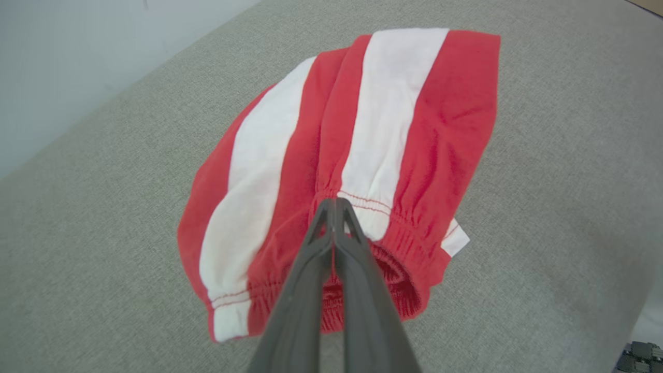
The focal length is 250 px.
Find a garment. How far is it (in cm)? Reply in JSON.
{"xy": [366, 130], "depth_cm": 11.6}
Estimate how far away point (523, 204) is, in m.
0.173
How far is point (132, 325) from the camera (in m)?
0.146
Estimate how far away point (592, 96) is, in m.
0.212
